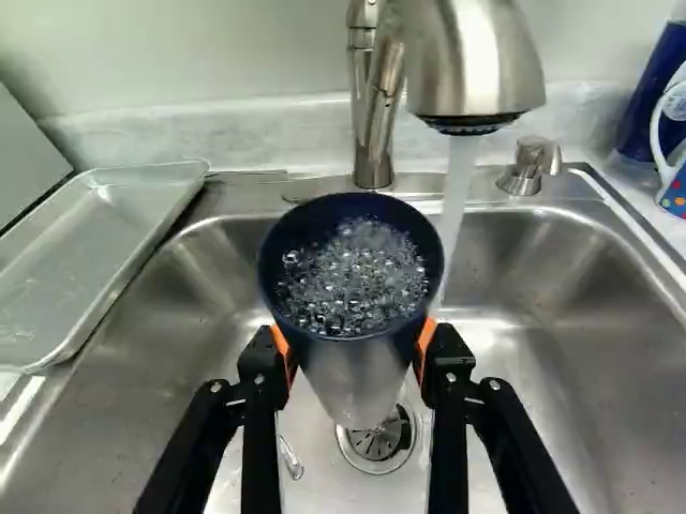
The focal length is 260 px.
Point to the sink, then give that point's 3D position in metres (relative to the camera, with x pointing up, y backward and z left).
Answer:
(579,429), at (-0.204, -0.313, -0.283)

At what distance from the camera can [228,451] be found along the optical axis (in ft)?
1.126

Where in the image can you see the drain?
(377, 434)

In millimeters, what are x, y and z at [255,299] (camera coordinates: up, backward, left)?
(-56, -448, 169)

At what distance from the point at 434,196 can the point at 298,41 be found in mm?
264

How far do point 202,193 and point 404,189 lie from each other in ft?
0.970

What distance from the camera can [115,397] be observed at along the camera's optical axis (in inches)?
9.55

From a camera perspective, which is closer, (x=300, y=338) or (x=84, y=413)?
(x=300, y=338)

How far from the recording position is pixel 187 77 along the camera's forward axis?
14.10 inches

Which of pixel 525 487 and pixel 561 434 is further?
pixel 561 434

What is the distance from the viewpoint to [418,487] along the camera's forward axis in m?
0.313

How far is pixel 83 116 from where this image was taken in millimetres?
387

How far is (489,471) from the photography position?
0.310m

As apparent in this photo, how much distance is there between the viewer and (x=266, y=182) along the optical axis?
393 mm

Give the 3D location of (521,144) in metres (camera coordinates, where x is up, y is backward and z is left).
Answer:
(0.146, -0.303, -0.200)

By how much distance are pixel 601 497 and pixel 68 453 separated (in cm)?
51.9

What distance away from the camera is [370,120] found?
252 mm

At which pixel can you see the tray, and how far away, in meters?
(102, 229), 0.341 meters

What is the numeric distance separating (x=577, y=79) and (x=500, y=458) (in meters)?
0.479

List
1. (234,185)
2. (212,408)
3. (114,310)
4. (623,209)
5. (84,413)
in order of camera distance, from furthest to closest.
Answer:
(234,185)
(623,209)
(114,310)
(84,413)
(212,408)
